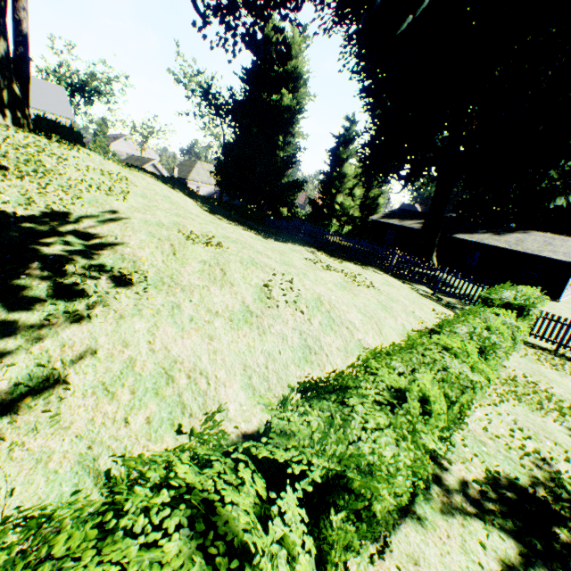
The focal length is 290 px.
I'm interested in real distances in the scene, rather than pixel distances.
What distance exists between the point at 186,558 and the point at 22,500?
2.68 metres

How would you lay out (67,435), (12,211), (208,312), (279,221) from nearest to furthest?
(67,435)
(208,312)
(12,211)
(279,221)

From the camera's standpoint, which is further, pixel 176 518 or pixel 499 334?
pixel 499 334

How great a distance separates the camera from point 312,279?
27.1 feet

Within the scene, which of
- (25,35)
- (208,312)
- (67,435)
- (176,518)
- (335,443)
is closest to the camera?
(176,518)

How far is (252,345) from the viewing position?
18.2ft

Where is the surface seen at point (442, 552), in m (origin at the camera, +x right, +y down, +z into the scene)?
(1.82, 3.09, 3.31)

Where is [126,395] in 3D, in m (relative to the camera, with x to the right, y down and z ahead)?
(-2.25, 1.56, 4.04)

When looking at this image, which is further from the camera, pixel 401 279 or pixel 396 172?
pixel 396 172

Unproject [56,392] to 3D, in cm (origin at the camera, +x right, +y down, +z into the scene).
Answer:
(-301, 140, 375)

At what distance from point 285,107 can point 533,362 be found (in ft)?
118

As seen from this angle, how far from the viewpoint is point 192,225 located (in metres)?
9.27

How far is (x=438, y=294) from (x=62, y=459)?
18.5m

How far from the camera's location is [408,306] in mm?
10281

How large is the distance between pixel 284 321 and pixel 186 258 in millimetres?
2792

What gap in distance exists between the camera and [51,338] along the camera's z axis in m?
4.20

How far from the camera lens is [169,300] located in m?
5.57

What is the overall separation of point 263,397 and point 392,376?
152 cm

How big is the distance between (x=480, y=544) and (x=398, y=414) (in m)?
2.43

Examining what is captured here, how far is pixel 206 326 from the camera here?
5.44 m

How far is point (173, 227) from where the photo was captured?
8258 millimetres

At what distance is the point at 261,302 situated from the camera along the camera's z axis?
6.47 m

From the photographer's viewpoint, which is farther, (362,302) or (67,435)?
(362,302)
